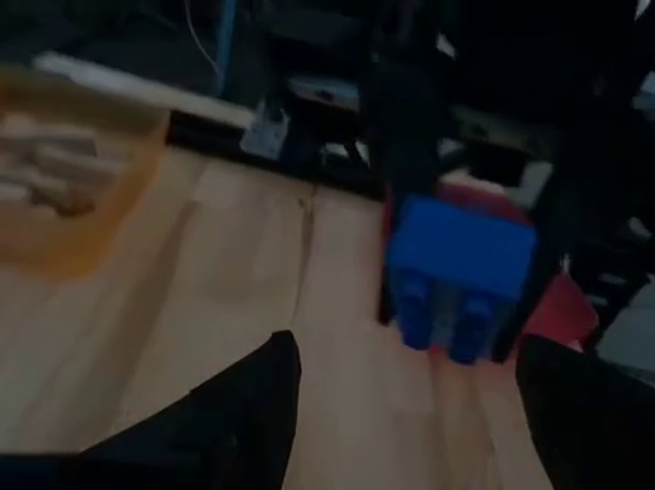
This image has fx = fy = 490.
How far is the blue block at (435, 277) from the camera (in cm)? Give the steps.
Real size ≈ 3.1 cm
Endpoints: (387, 264), (516, 300)
Size in pixels = √((516 - 387)² + (300 - 264)²) = 134 px
Distance = focal length × real size / size in pixels = 490 × 3.1 / 134 = 11.3 cm
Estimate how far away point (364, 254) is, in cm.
57.8
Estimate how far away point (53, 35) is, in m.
2.74
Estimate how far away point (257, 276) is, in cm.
49.0
